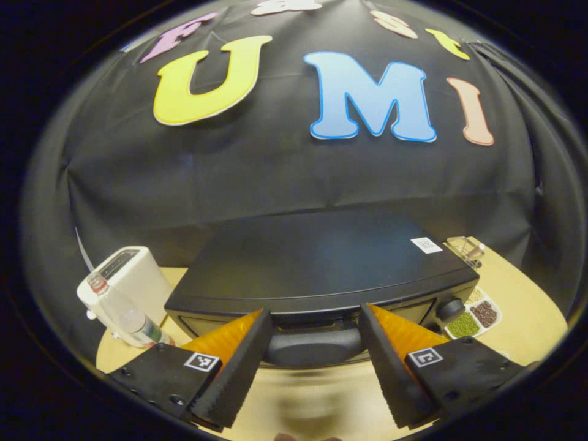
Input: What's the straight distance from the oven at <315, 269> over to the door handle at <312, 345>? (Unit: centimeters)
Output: They're about 9.6 cm apart.
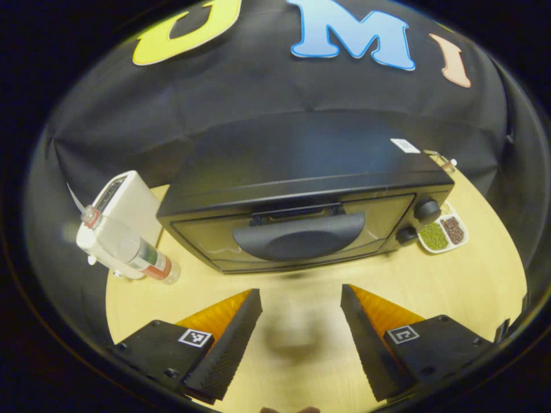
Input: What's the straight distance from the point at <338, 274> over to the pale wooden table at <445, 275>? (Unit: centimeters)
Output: They're about 22.8 cm apart.
